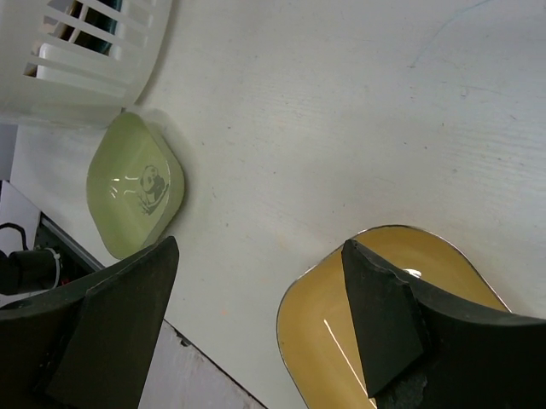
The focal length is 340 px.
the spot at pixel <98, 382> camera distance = 3.3 in
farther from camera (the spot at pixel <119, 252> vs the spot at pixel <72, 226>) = The spot at pixel <72, 226>
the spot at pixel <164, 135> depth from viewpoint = 15.0 in
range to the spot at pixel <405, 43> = 9.1 in
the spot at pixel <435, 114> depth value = 8.6 in
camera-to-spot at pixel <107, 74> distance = 13.7 in
